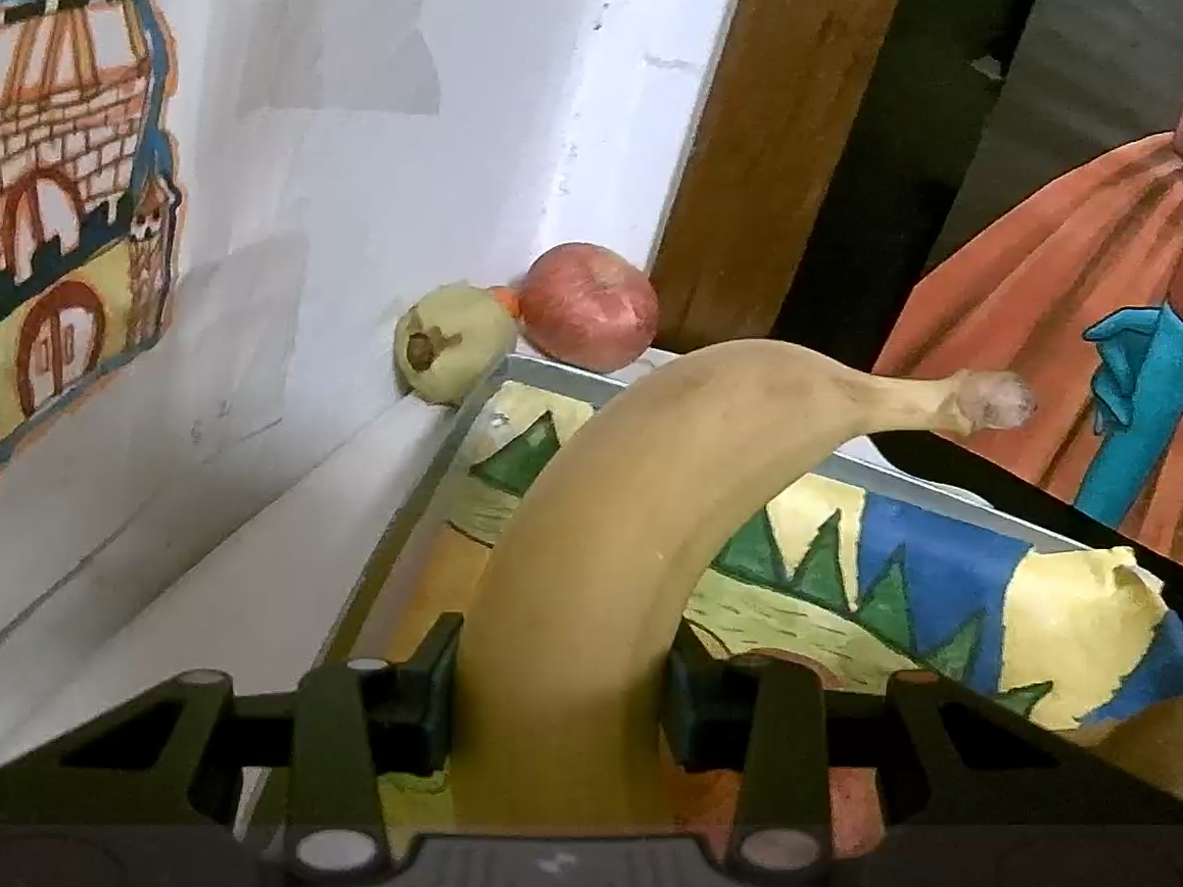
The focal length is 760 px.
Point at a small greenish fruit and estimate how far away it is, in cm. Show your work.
Pixel: (458, 331)
Edge pixels: (408, 383), (491, 296)
Span in pixels = √((491 - 408)² + (383 - 296)²) = 120 px
Physical span ≈ 5.2 cm
Depth = focal length · physical span / span in pixels = 760 · 5.2 / 120 = 32.9 cm
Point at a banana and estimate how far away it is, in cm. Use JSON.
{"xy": [605, 547], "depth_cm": 12.7}
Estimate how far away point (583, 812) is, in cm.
10.9
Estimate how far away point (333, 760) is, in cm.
7.7
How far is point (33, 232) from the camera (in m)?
0.122
